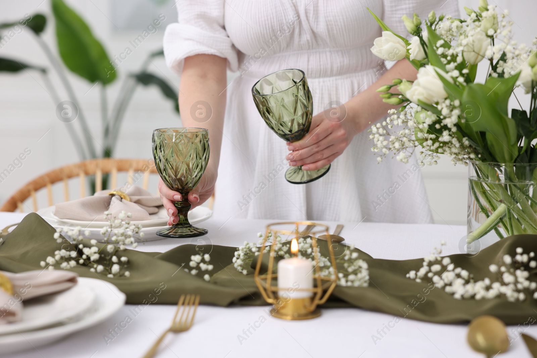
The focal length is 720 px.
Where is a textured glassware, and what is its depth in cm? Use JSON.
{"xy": [287, 113], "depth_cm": 111.1}
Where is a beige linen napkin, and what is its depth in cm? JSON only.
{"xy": [110, 204], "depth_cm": 115.4}
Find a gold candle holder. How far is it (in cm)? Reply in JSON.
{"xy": [320, 282], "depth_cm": 79.9}
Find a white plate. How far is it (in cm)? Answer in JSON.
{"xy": [148, 232], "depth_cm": 107.9}
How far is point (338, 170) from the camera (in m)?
1.41
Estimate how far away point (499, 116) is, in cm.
85.8
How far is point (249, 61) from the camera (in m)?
1.45
